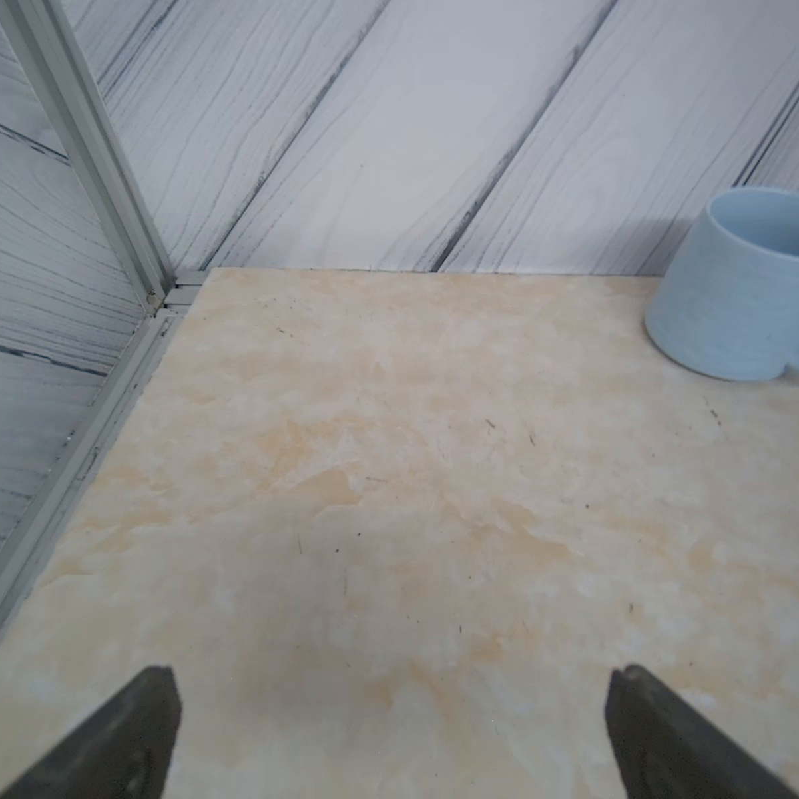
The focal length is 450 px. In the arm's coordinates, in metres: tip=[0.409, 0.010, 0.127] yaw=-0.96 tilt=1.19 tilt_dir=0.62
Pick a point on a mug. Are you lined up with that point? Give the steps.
Mug: pixel (763, 290)
Going straight down, the gripper lands at: (386, 754)
Gap right in the image: about 0.231 m
Gap up in the image: about 0.206 m
Image right, in the arm's axes = (cos(yaw), sin(yaw)) = (cos(-0.96), sin(-0.96)) = (0.574, -0.819)
Image up, in the arm's axes = (-sin(yaw), cos(yaw)) = (0.819, 0.574)
Move = gap right * image right + gap up * image up = 0.231 * (0.574, -0.819) + 0.206 * (0.819, 0.574) = (0.301, -0.071) m
Target = tip + move = (0.409, 0.010) + (0.301, -0.071) = (0.710, -0.061) m
Length of the move = sqrt(0.301^2 + (-0.071)^2) = 0.309 m
Lined up (within 0.02 m)? 0.309 >= 0.02, so no
